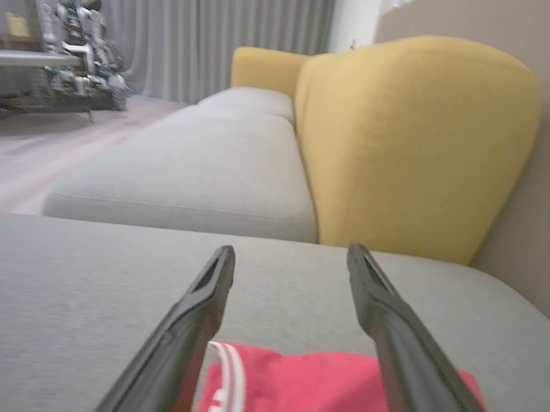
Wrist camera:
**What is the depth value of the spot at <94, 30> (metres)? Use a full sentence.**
The estimated depth of the spot at <94, 30> from the camera is 2.50m.

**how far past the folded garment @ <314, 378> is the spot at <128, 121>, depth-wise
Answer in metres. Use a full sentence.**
From the camera, the spot at <128, 121> is more distant than the folded garment @ <314, 378> by 2.27m.

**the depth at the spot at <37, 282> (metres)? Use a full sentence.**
Relative to the camera, the spot at <37, 282> sits at a depth of 0.28m.

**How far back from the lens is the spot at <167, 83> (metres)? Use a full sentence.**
From where the picture was taken, the spot at <167, 83> is about 3.56m away.

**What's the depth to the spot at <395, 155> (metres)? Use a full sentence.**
The z-distance from the camera to the spot at <395, 155> is 0.46m.

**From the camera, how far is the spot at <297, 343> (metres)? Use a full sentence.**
From the viewpoint of this photo, the spot at <297, 343> is 0.24m away.

